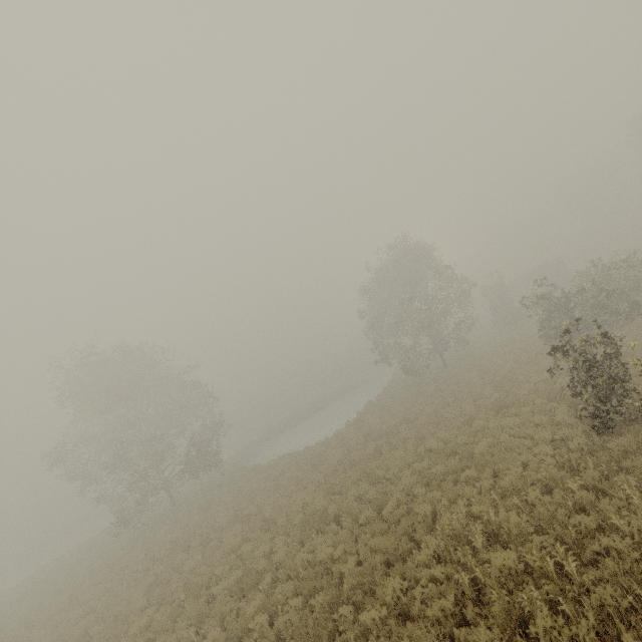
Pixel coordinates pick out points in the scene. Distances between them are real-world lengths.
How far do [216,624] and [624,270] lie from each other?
92.9 ft

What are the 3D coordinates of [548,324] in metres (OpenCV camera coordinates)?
(14.63, 0.23, 20.67)

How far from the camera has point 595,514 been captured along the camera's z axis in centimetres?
721

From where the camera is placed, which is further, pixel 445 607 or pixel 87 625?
pixel 87 625

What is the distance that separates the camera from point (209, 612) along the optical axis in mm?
10742

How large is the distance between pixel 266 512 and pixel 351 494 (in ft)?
17.0

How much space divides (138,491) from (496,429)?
89.5 feet

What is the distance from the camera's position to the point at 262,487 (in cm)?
2327

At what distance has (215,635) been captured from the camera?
9133 millimetres

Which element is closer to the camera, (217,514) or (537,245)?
(217,514)

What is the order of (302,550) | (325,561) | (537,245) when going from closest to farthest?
(325,561) < (302,550) < (537,245)

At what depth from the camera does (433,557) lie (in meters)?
8.74

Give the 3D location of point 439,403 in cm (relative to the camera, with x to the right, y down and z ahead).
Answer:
(811, 565, 2191)

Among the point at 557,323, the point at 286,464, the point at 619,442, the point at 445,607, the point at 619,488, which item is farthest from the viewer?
the point at 286,464

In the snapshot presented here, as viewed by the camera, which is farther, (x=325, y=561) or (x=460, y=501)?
(x=325, y=561)

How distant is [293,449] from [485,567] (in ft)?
99.1

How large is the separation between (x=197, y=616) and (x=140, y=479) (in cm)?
1980

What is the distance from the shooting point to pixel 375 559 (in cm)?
922

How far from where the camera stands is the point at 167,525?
26453 mm

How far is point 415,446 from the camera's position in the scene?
54.2 feet

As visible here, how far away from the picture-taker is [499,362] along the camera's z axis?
82.3 ft

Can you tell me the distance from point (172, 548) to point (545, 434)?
20673mm
